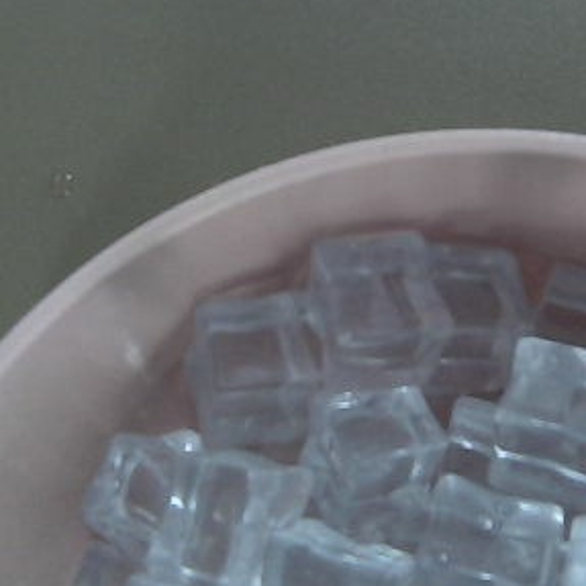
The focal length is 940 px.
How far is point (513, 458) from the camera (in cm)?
17.5
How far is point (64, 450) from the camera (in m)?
0.178
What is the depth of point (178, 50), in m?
0.250
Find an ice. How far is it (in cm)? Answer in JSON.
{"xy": [254, 358], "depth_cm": 18.3}
